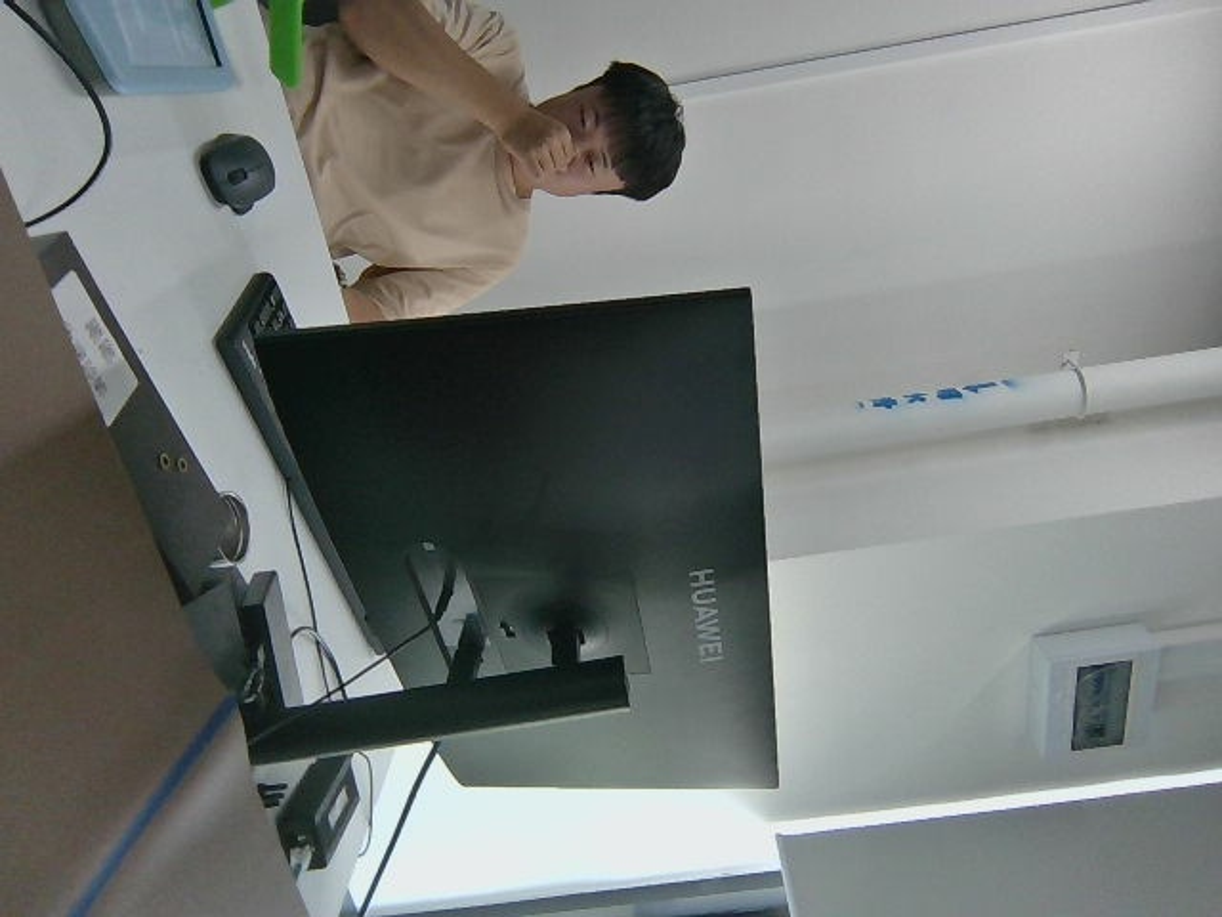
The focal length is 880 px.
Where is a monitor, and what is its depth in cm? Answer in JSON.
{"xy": [545, 467], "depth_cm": 59.3}
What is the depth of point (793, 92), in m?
2.176
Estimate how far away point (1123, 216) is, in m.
2.304
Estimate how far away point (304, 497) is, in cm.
90.6
